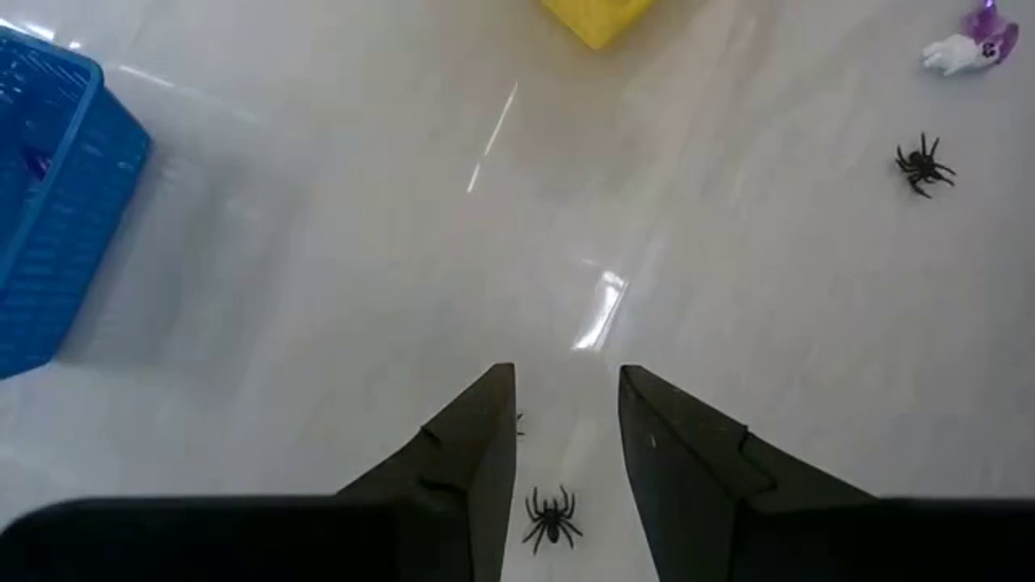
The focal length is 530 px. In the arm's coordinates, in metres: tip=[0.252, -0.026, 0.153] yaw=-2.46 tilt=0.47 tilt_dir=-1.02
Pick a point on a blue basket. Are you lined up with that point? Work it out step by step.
Blue basket: at (73, 138)
Where the gripper would land: (523, 370)
Gap right in the image ≈ -0.187 m
Gap up in the image ≈ 0.096 m
Image right, in the arm's axes = (cos(yaw), sin(yaw)) = (cos(-2.46), sin(-2.46)) = (-0.777, -0.630)
Image up, in the arm's axes = (-sin(yaw), cos(yaw)) = (0.630, -0.777)
Move = gap right × image right + gap up × image up = -0.187 × (-0.777, -0.630) + 0.096 × (0.630, -0.777) = (0.206, 0.043) m
Goal = tip + move = (0.252, -0.026) + (0.206, 0.043) = (0.458, 0.017) m
Distance to move = √(0.206² + 0.043²) = 0.210 m
Lined up (within 0.02 m)? 0.210 ≥ 0.02, so no
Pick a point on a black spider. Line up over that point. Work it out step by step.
Black spider: at (917, 167)
Where the gripper would land: (523, 370)
Gap right in the image ≈ 0.216 m
Gap up in the image ≈ 0.108 m
Image right, in the arm's axes = (cos(yaw), sin(yaw)) = (cos(-2.46), sin(-2.46)) = (-0.777, -0.630)
Image up, in the arm's axes = (-sin(yaw), cos(yaw)) = (0.630, -0.777)
Move = gap right × image right + gap up × image up = 0.216 × (-0.777, -0.630) + 0.108 × (0.630, -0.777) = (-0.100, -0.220) m
Goal = tip + move = (0.252, -0.026) + (-0.100, -0.220) = (0.152, -0.246) m
Distance to move = √((-0.100)² + (-0.220)²) = 0.242 m
Already lined up (within 0.02 m)? 0.242 ≥ 0.02, so no
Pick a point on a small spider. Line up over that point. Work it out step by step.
Small spider: at (552, 518)
Where the gripper would land: (523, 370)
Gap right in the image ≈ 0.014 m
Gap up in the image ≈ -0.073 m
Image right, in the arm's axes = (cos(yaw), sin(yaw)) = (cos(-2.46), sin(-2.46)) = (-0.777, -0.630)
Image up, in the arm's axes = (-sin(yaw), cos(yaw)) = (0.630, -0.777)
Move = gap right × image right + gap up × image up = 0.014 × (-0.777, -0.630) + (-0.073) × (0.630, -0.777) = (-0.057, 0.048) m
Goal = tip + move = (0.252, -0.026) + (-0.057, 0.048) = (0.195, 0.022) m
Distance to move = √((-0.057)² + 0.048²) = 0.075 m
Already lined up (within 0.02 m)? 0.075 ≥ 0.02, so no
